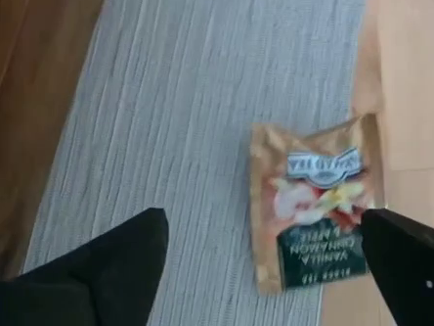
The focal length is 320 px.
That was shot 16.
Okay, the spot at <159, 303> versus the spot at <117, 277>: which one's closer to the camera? The spot at <117, 277>
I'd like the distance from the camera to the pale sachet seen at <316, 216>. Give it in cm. 14 centimetres
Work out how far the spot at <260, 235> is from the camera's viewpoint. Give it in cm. 14 centimetres
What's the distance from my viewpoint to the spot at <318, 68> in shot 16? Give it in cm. 15 centimetres
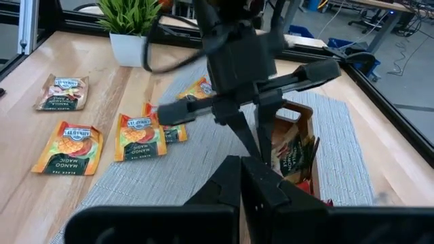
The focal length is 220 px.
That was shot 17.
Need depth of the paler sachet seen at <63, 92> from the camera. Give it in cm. 35 centimetres
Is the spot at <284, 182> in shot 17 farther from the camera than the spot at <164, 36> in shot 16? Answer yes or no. No
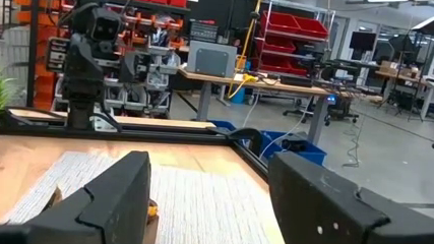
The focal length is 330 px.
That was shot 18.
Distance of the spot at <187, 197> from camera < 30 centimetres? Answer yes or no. No
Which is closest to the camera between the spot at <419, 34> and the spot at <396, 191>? The spot at <396, 191>
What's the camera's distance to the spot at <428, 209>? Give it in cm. 270 centimetres
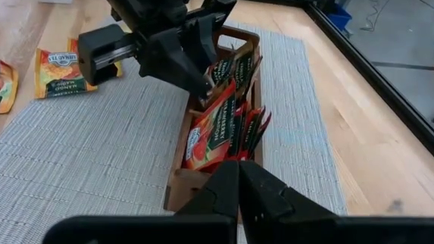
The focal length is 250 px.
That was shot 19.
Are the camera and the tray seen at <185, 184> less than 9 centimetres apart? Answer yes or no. No
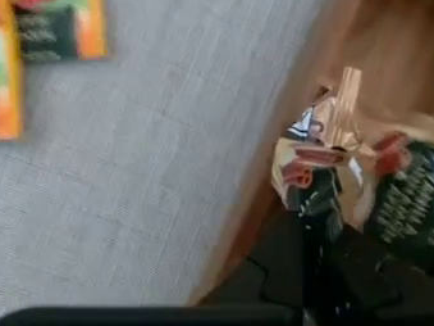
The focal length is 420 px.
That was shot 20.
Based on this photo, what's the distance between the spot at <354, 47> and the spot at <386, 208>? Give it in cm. 10 centimetres
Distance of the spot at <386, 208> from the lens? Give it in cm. 13 centimetres
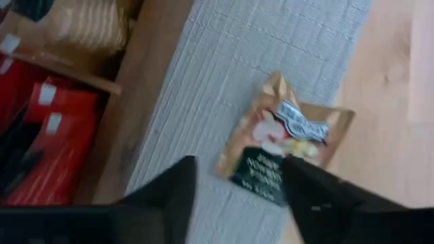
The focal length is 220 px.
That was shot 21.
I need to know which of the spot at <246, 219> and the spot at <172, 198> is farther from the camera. The spot at <246, 219>
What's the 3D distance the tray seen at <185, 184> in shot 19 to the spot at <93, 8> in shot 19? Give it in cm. 38 centimetres
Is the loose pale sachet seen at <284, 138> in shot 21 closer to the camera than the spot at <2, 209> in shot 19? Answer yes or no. Yes
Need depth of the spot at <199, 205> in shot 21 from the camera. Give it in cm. 15 centimetres
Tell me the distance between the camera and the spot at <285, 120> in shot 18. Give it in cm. 402 centimetres
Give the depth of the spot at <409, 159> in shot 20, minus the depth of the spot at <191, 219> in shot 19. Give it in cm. 9 centimetres
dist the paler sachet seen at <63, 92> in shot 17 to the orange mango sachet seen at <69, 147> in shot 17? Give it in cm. 12 centimetres
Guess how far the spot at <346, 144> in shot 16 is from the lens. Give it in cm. 15 centimetres
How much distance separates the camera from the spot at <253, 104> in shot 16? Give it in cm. 15 centimetres
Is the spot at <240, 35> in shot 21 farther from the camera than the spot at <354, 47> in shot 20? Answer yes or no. No
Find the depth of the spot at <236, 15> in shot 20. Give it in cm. 20 centimetres
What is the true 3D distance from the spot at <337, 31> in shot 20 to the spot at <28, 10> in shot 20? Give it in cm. 14 centimetres
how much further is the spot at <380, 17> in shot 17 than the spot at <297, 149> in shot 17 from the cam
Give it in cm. 323 centimetres
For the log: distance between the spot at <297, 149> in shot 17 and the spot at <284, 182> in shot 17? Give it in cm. 19 centimetres
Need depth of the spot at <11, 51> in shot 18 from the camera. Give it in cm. 260 centimetres
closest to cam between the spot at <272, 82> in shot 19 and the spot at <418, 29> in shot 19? The spot at <272, 82> in shot 19
